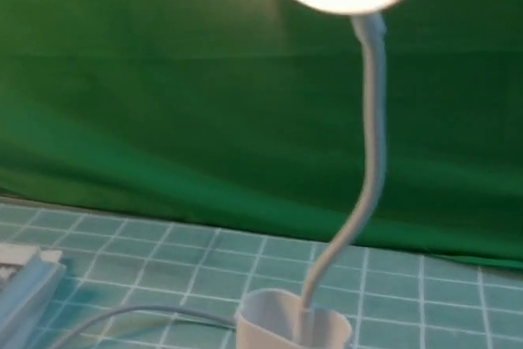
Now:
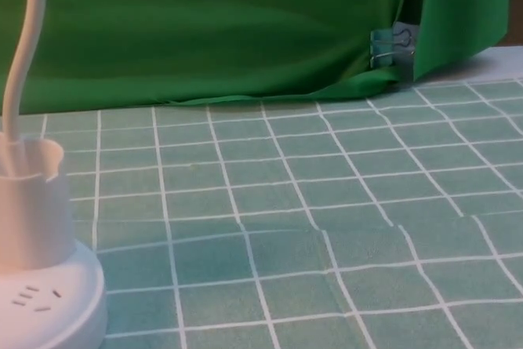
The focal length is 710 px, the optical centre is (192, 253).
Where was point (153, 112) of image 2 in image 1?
[421, 261]
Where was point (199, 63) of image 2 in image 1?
[477, 221]
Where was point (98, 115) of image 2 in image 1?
[365, 253]
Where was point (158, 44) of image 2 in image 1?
[439, 198]
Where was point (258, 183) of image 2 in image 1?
out of view
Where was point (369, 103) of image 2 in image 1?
out of view
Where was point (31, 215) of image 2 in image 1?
out of view
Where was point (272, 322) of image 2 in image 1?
out of view
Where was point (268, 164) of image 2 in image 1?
out of view
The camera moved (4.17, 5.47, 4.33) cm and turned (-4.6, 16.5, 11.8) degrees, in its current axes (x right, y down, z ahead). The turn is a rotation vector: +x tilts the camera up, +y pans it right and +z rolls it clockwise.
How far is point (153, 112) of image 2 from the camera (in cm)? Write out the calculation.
Same point in image 1: (421, 261)
Lens distortion: small
With the camera's turn undone = (421, 261) rotated by (4.6, -16.5, -11.8) degrees = (202, 180)
Parallax in y = 180 - 112 = 68 px
Pixels from centre = 180 - 253 = -73 px
Depth = (focal length * move down - pixels from centre * move ahead) / parallax = (710 * 5.47 - (-73) * 4.33) / 68 = (3883.7 - (-316.09)) / 68 = 4199.79 / 68 = 61.8 cm
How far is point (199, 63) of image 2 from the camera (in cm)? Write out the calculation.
Same point in image 1: (477, 221)
Lens distortion: small
With the camera's turn undone = (477, 221) rotated by (4.6, -16.5, -11.8) degrees = (244, 133)
Parallax in y = 133 - 63 = 70 px
Pixels from centre = 133 - 253 = -120 px
Depth = (focal length * move down - pixels from centre * move ahead) / parallax = (710 * 5.47 - (-120) * 4.33) / 70 = (3883.7 - (-519.6)) / 70 = 4403.3 / 70 = 62.9 cm
